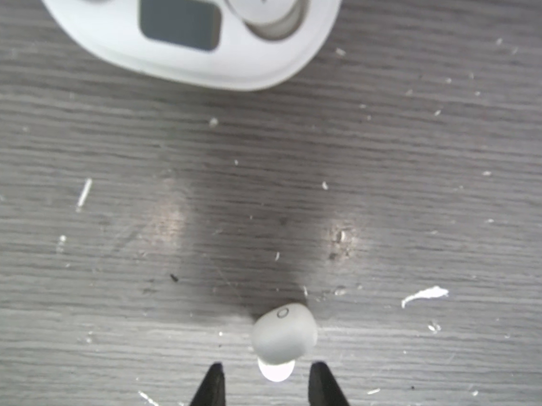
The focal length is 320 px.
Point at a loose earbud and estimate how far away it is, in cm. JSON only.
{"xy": [284, 334], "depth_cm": 10.4}
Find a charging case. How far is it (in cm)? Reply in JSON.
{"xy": [179, 32], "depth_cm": 6.1}
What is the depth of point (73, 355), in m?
0.113
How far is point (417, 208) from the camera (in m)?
0.098
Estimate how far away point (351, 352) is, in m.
0.118
